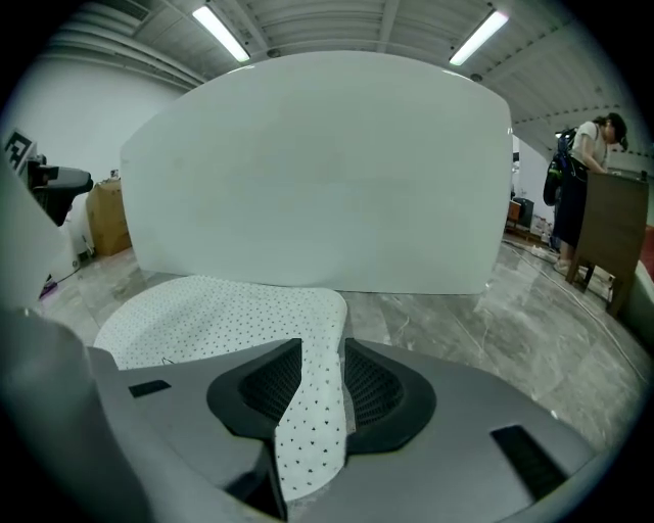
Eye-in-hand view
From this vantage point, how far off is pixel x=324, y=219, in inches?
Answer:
Approx. 11.9 inches
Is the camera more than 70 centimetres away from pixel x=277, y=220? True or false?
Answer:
False
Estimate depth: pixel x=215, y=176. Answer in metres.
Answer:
Approx. 0.279 metres
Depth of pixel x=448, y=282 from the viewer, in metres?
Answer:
Approx. 0.333 metres
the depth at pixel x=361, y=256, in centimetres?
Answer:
Approx. 32.7 centimetres
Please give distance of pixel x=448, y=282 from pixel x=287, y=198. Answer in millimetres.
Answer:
Approx. 427 millimetres
